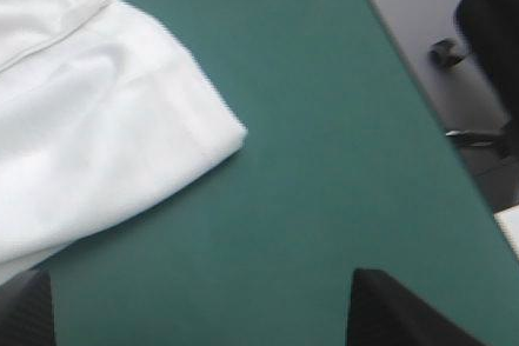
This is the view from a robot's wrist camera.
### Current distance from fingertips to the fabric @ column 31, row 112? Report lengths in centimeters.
approx 18.2 cm

